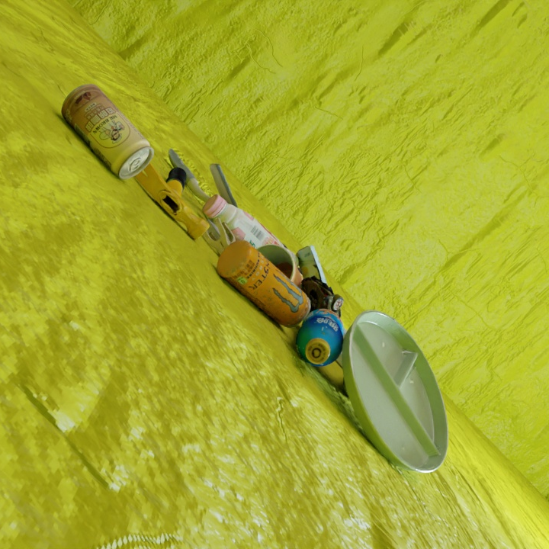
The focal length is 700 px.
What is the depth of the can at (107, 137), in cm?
87.1
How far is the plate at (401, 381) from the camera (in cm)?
95.0
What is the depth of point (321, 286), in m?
1.257
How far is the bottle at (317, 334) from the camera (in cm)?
96.2
